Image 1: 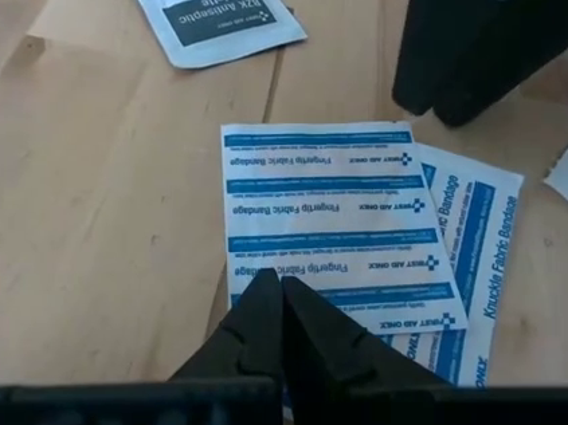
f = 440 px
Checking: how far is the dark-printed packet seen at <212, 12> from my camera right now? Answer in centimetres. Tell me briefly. About 15.5 centimeters.
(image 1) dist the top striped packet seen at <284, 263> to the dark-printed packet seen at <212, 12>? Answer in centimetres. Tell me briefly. 9.7 centimeters
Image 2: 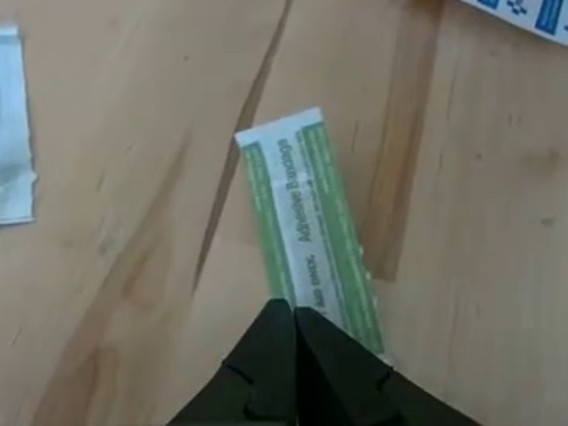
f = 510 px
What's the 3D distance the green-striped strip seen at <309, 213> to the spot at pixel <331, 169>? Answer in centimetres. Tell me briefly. It comes to 1.2 centimeters.
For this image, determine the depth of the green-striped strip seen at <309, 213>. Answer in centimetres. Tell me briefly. That's 12.0 centimeters.
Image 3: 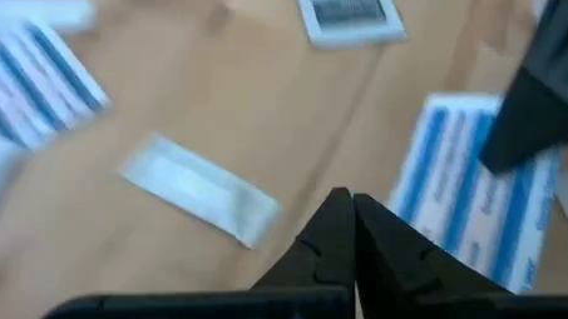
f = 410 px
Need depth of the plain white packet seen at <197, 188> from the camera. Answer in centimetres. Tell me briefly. Depth: 16.3 centimeters.
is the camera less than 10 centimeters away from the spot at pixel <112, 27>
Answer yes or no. No.
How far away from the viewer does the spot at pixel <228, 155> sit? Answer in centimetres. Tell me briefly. It's 17.0 centimeters away.
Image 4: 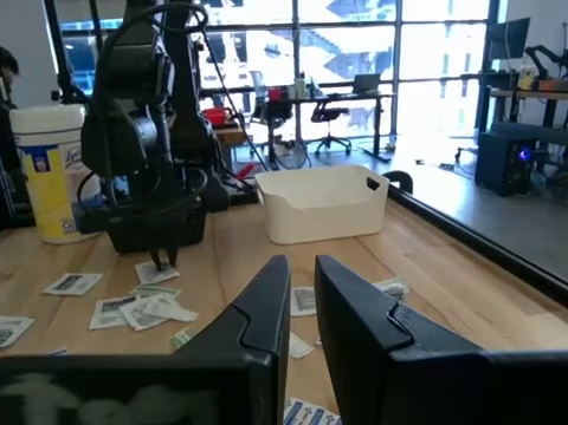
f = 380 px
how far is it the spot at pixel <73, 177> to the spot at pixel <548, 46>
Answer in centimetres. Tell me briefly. It's about 407.6 centimeters.
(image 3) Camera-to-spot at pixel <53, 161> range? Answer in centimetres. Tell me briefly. 16.7 centimeters, roughly.
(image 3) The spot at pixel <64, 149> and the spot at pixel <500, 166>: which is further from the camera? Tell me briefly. The spot at pixel <64, 149> is deeper.
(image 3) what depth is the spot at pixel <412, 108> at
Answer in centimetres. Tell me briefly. 18.4 centimeters, roughly.
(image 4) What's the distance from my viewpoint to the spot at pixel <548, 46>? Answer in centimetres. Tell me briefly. The spot at pixel <548, 46> sits about 337.6 centimeters away.
